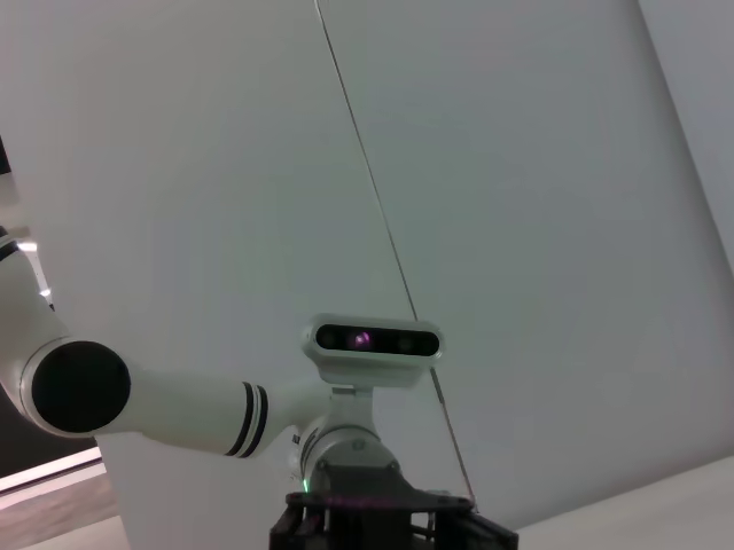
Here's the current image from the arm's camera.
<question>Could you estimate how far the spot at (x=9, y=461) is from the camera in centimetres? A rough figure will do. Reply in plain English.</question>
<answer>The depth is 411 cm.</answer>
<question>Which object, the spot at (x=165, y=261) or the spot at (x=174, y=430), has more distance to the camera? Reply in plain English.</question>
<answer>Probably the spot at (x=165, y=261).</answer>
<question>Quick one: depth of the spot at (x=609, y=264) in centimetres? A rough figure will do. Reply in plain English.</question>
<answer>Somewhere near 82 cm.</answer>
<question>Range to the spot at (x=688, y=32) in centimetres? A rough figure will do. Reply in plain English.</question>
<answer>I'd estimate 74 cm.</answer>
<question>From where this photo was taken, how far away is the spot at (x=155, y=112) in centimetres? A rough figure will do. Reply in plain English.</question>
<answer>Around 79 cm.</answer>
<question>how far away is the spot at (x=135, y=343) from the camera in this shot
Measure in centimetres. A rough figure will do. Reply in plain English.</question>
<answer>The spot at (x=135, y=343) sits about 79 cm away.</answer>
